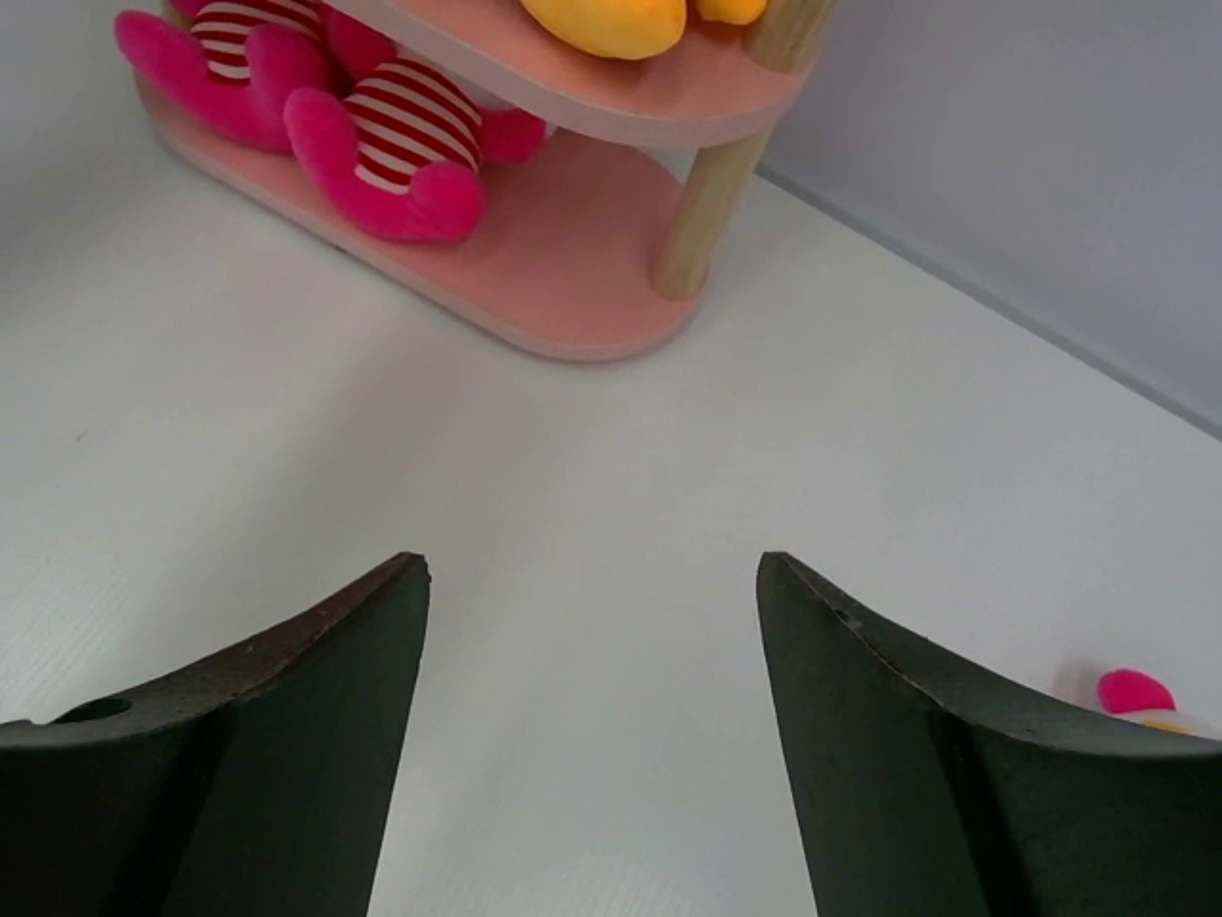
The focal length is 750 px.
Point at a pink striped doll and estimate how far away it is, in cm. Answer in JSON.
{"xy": [392, 151], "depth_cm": 40.7}
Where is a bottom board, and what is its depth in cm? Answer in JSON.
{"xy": [548, 276], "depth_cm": 45.5}
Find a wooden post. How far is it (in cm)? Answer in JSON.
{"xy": [783, 39], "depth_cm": 30.7}
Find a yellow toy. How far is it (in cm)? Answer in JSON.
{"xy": [631, 29], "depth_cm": 25.9}
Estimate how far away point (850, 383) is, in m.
0.504
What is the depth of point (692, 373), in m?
0.480
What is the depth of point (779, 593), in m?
0.133
